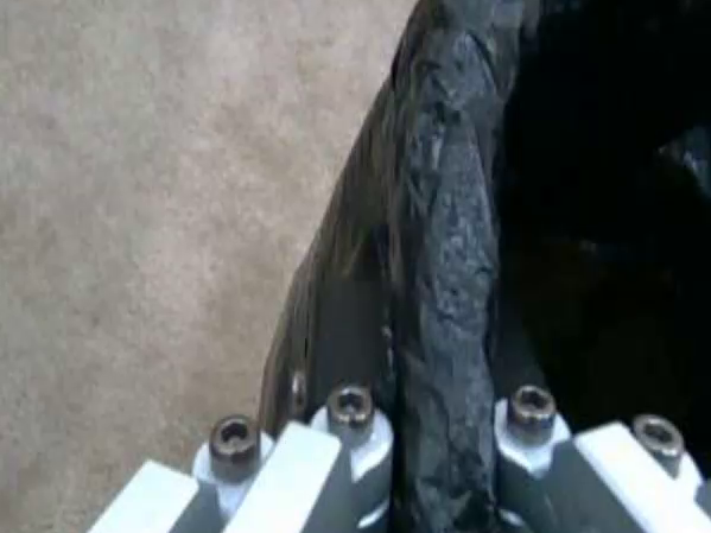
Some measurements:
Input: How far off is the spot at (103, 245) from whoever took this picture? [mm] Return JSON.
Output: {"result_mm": 485}
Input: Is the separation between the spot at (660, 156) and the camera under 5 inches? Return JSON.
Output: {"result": false}
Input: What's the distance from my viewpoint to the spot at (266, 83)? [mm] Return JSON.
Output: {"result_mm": 680}
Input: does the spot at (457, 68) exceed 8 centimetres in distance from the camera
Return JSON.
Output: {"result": true}
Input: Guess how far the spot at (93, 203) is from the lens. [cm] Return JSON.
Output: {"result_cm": 49.9}
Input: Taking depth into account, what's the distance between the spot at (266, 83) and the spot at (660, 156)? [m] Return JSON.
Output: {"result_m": 0.535}
